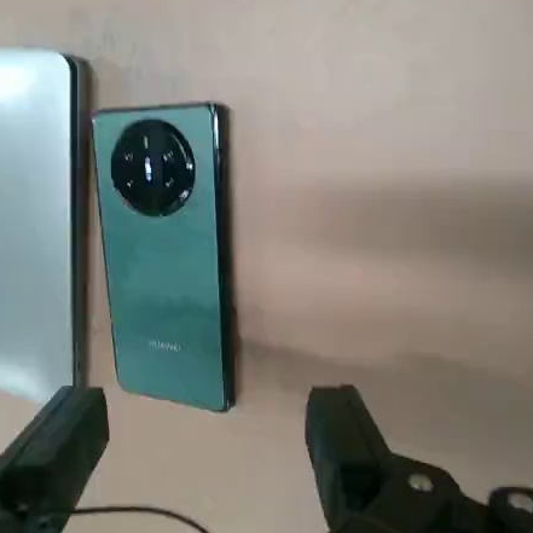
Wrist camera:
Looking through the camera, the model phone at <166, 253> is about 9.5 in away.
